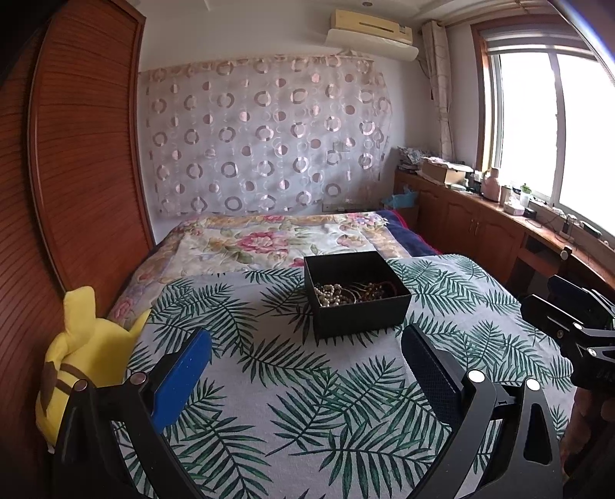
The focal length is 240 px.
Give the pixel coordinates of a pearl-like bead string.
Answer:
[331,294]

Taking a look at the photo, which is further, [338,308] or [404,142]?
[404,142]

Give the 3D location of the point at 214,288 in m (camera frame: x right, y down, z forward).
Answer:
(-0.167, 0.048, 0.401)

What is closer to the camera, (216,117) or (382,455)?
(382,455)

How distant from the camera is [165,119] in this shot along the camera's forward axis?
5.067 ft

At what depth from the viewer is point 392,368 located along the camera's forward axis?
257 mm

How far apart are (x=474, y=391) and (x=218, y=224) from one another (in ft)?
4.82

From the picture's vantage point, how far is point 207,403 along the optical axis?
0.695ft

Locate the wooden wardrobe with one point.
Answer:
(77, 172)

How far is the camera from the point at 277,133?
1.84m

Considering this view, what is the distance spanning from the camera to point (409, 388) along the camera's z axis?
0.23 meters

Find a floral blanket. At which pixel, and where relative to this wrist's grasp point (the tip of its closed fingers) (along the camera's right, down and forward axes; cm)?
[268, 237], offset (-21.1, -16.5, 114.7)

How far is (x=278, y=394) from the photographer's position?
0.23 meters

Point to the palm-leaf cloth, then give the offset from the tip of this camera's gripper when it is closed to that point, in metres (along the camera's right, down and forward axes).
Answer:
(307, 415), offset (0.001, 0.125, 0.078)

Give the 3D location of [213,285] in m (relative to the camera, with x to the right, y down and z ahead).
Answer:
(-0.171, 0.045, 0.408)

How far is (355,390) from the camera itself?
0.23m

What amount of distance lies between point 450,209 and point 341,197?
105.0 cm

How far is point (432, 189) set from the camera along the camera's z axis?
1687 mm

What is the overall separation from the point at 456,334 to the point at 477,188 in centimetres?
179.0

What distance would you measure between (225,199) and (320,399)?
209.8cm

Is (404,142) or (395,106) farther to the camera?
(404,142)

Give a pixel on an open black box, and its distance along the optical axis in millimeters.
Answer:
[358, 306], 283 millimeters

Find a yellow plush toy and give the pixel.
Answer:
(85, 364)
